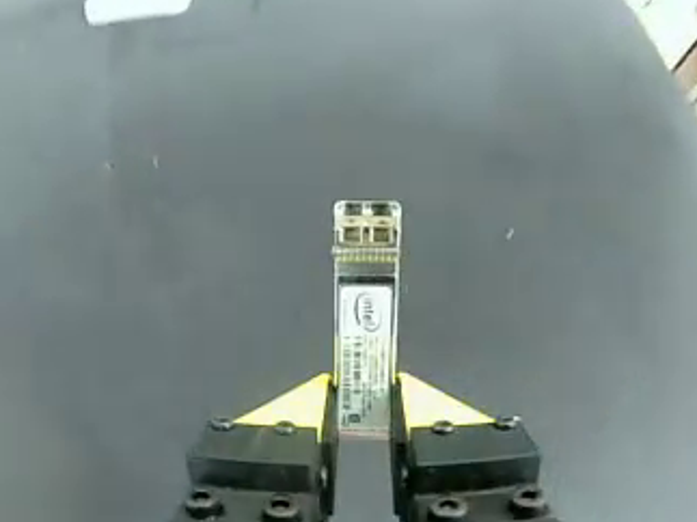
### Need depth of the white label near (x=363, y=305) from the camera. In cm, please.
That's 10.9 cm.

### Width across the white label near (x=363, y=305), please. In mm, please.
Maybe 13 mm.

